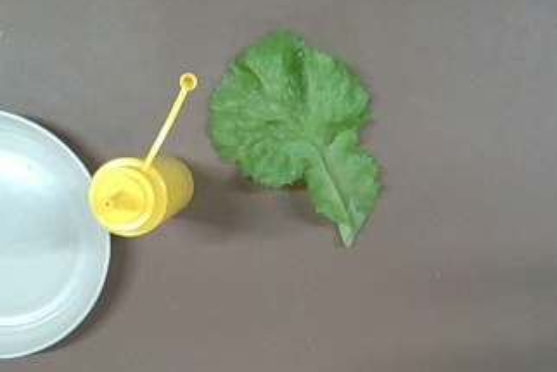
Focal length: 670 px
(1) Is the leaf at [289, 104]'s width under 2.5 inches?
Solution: no
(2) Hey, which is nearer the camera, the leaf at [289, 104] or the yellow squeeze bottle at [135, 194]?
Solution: the yellow squeeze bottle
